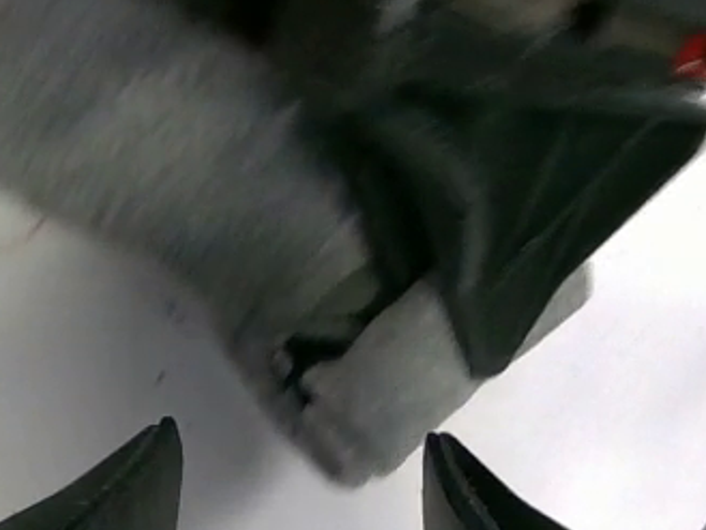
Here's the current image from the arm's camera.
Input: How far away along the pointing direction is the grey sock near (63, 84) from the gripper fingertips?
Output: 0.082 m.
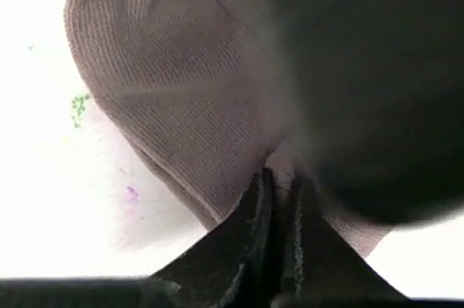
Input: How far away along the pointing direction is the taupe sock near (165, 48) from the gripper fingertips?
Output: 0.017 m.
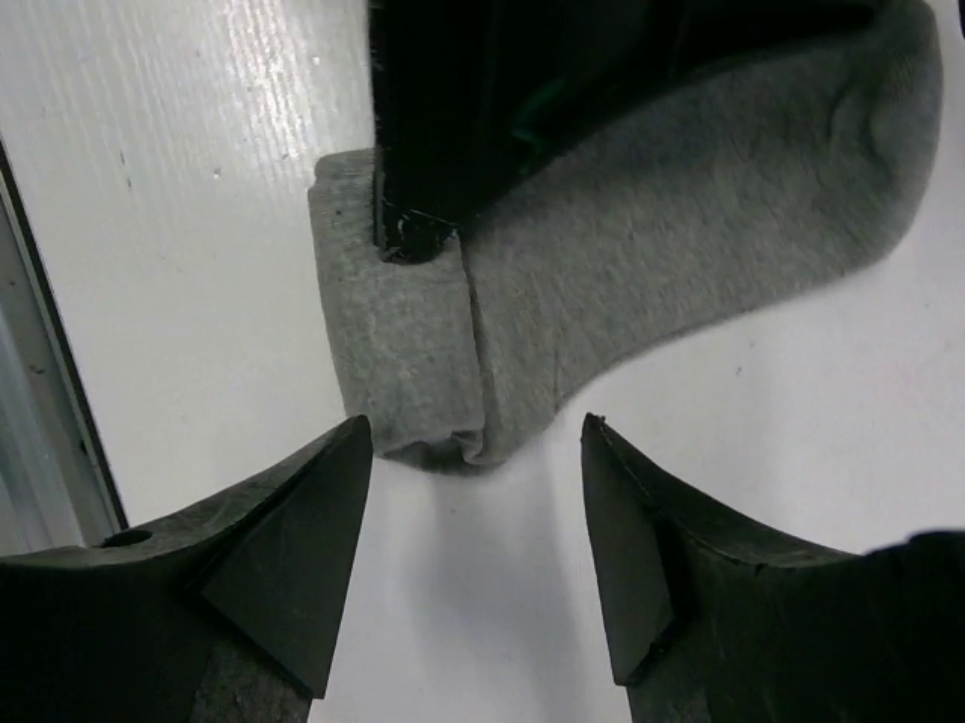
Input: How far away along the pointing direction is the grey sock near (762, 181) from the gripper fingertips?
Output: 0.087 m.
